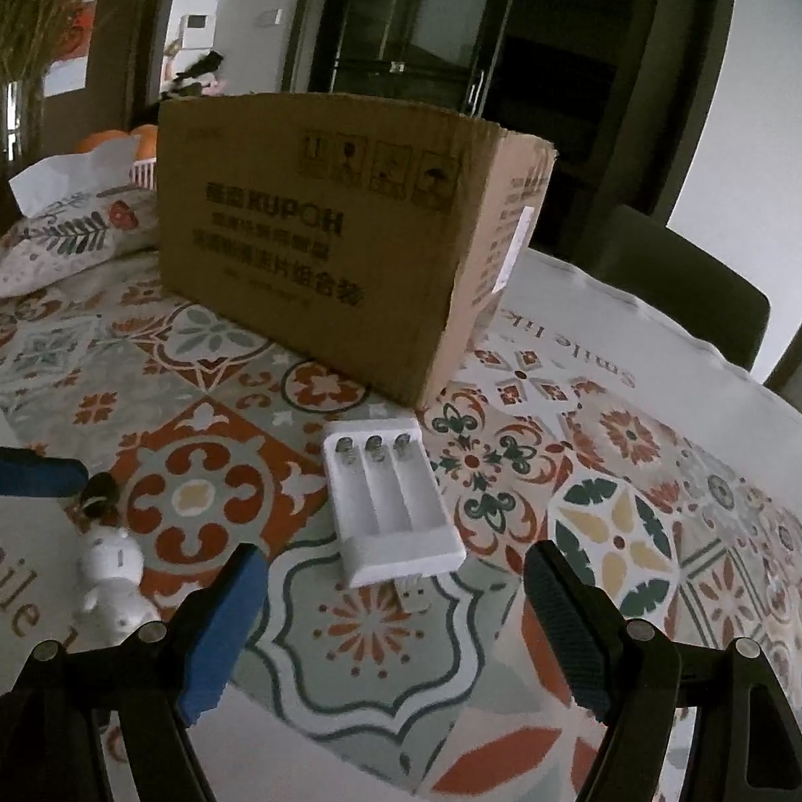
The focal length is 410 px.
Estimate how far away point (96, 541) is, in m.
0.112
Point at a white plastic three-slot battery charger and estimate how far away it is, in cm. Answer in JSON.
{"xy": [388, 496], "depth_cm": 17.3}
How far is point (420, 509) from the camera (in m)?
0.170
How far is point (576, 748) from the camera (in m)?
0.113
